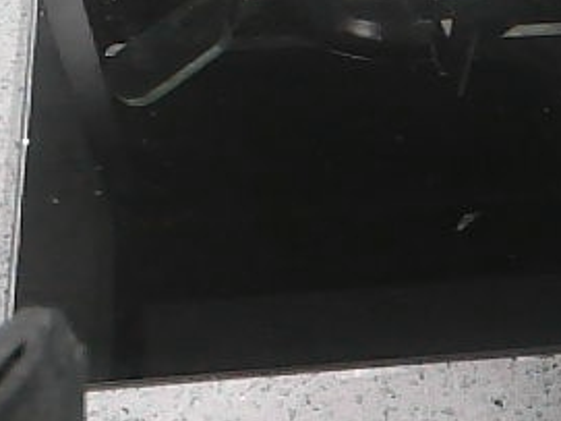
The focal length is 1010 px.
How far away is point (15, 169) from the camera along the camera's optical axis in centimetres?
35.4

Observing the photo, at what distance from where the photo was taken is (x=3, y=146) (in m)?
0.359

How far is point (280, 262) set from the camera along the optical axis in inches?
13.12

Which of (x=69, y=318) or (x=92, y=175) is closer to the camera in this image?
(x=69, y=318)

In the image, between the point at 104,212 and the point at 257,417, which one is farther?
the point at 104,212

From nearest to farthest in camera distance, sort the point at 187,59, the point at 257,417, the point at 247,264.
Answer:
the point at 257,417 → the point at 247,264 → the point at 187,59

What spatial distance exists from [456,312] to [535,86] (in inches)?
3.72

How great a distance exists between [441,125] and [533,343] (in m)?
0.084

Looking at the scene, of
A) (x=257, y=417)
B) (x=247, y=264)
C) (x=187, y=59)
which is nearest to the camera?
(x=257, y=417)

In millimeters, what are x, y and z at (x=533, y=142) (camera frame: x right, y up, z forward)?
(89, 24, 351)

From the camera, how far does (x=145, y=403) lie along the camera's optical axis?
0.314 metres

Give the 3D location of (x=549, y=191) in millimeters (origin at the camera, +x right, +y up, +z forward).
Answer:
(92, 6, 341)

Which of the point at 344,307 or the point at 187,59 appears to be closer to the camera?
the point at 344,307

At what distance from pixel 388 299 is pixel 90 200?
105 mm

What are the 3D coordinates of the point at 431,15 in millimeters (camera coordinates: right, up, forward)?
(57, 74, 378)

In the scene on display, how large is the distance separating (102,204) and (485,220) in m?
0.128

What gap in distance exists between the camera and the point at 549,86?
36.2 cm

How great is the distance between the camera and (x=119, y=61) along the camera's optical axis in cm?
37.3

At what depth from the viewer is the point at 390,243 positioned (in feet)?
1.098

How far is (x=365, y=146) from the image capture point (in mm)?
352

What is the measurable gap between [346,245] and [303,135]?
4.5cm

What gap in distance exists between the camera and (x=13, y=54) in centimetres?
37.7

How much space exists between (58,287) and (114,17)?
0.108 metres
